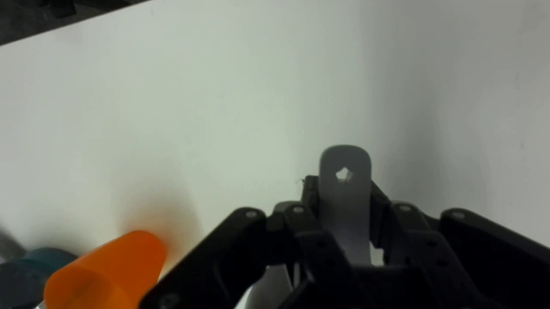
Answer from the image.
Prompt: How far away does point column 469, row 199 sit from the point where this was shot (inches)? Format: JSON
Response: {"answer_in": 10.5}

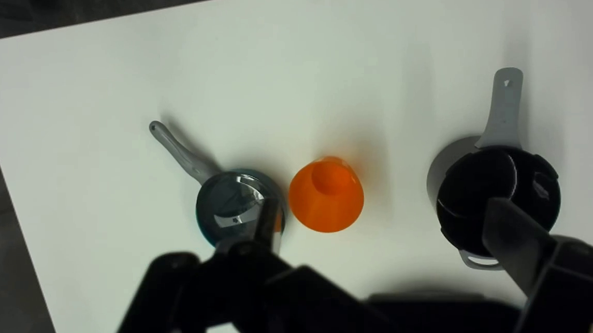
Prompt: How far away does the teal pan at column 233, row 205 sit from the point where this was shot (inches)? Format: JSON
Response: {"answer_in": 18.2}

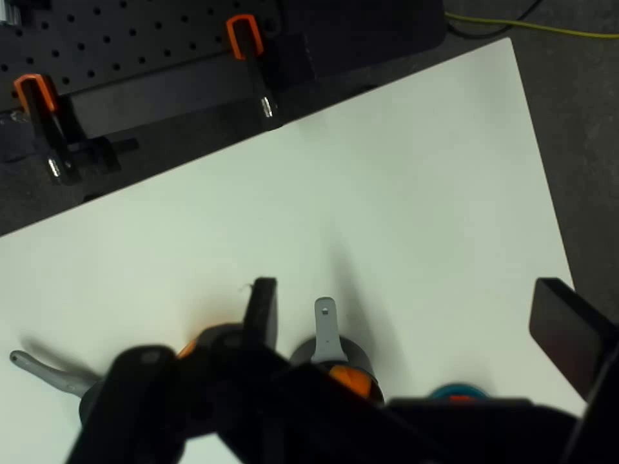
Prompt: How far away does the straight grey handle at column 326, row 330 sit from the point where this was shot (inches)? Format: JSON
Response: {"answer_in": 19.8}

